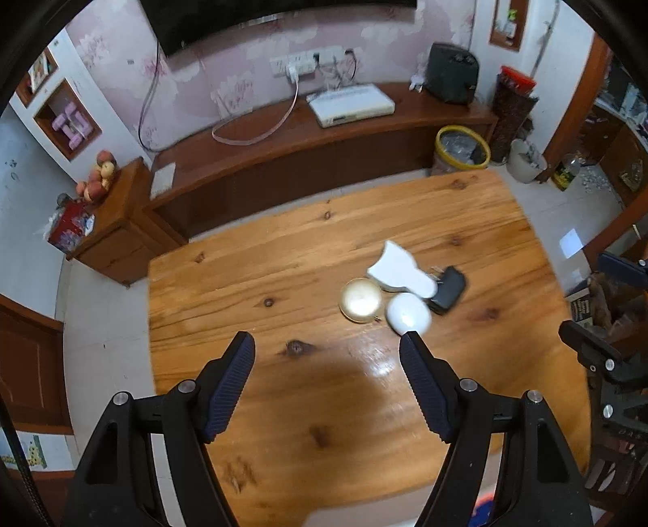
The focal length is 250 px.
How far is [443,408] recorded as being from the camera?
0.064 metres

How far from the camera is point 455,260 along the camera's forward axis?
30.7 cm

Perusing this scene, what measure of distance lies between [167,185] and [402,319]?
41.36 inches

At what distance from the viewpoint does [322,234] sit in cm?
34.1

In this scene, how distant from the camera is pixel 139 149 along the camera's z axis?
0.848 meters

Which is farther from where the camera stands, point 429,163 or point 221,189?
point 429,163

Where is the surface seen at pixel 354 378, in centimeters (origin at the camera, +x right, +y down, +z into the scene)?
(3.4, 12.3, 26.6)

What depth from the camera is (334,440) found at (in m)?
0.240

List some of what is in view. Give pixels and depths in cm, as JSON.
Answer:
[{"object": "black plug adapter", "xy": [448, 290], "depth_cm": 27.0}, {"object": "round gold case", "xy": [361, 301], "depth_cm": 28.4}, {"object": "wooden table", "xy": [251, 283], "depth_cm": 32.4}, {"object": "white rounded case", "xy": [408, 313], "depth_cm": 26.7}]

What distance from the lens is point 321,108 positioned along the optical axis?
852mm

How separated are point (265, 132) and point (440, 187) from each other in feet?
2.673

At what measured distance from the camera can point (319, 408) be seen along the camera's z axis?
256 millimetres

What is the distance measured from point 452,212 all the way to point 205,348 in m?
0.403

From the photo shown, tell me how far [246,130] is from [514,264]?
106.8cm

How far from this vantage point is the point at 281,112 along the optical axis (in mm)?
946

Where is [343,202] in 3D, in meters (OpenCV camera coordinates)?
(0.027, -0.100, 0.358)

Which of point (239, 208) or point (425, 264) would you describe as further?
point (239, 208)

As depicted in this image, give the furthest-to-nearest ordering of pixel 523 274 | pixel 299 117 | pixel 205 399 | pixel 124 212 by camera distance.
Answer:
pixel 299 117
pixel 124 212
pixel 523 274
pixel 205 399
